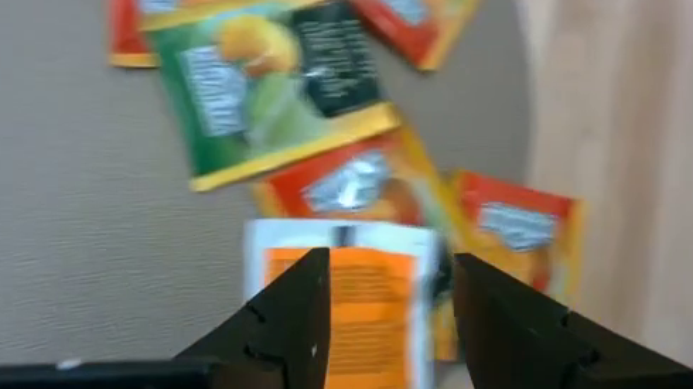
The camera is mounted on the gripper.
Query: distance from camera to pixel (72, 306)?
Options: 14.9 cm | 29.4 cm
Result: 14.9 cm
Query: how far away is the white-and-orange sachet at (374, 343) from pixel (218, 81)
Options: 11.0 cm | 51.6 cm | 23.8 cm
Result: 11.0 cm
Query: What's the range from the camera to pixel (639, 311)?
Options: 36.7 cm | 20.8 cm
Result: 20.8 cm
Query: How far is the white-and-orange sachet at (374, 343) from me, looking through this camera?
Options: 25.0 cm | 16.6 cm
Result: 16.6 cm
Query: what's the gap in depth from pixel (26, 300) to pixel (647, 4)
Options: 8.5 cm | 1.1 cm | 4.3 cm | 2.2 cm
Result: 8.5 cm
